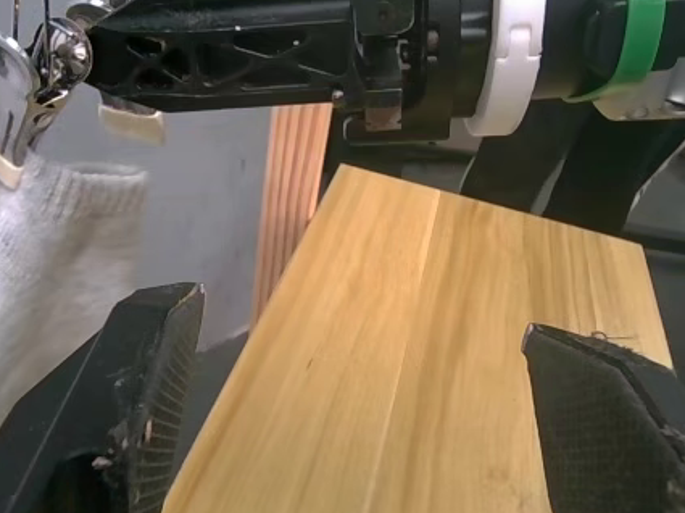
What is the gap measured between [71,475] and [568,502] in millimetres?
64

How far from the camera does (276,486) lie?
1.029 feet

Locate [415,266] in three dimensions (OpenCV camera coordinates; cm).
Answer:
(5.4, 0.8, 47.5)

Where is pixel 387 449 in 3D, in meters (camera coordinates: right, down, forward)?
(0.025, 0.106, 0.345)

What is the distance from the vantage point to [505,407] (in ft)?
1.270

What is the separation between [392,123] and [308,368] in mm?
252

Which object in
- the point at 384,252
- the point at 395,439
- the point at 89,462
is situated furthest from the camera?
the point at 384,252

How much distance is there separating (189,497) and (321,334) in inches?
5.44

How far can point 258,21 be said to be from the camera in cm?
13.1

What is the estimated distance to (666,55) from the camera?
0.140 m

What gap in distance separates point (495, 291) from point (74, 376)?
1.402 ft

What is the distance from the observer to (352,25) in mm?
131

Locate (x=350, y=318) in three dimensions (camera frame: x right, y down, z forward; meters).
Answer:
(0.005, 0.041, 0.420)

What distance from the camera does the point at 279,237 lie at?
0.533 metres

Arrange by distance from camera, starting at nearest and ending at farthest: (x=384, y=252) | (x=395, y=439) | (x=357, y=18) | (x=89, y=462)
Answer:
(x=89, y=462), (x=357, y=18), (x=395, y=439), (x=384, y=252)

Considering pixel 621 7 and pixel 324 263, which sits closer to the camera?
pixel 621 7

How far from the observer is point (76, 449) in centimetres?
5.9

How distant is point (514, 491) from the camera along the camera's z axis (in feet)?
1.115

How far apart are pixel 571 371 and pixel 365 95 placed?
0.077 m

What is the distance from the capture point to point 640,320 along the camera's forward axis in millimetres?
483

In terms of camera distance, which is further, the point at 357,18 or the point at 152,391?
the point at 357,18

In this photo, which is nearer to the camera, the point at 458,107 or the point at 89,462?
the point at 89,462

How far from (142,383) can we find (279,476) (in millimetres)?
270
